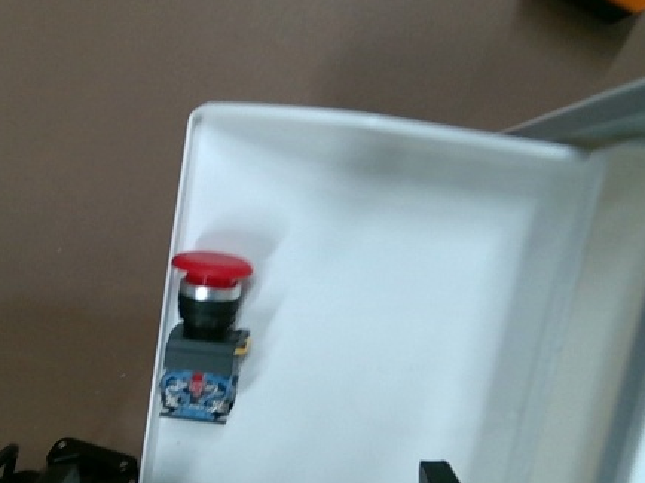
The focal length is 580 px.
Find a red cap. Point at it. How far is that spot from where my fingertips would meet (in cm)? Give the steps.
Where the fingertips would meet: pixel (249, 473), depth ~ 16.4 cm
Red cap: pixel (216, 269), depth ~ 25.2 cm
Forward = object depth - fingertip depth = 25.2 - 16.4 = 8.8 cm
Right of the fingertips ~ -2.0 cm
Down from the fingertips ~ -5.7 cm
Total distance = sqrt(forward**2 + right**2 + down**2) = sqrt(8.8**2 + (-2.0)**2 + (-5.7)**2) = 10.7 cm
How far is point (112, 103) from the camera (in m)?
0.429
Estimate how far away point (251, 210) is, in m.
0.274
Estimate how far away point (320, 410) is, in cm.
29.3
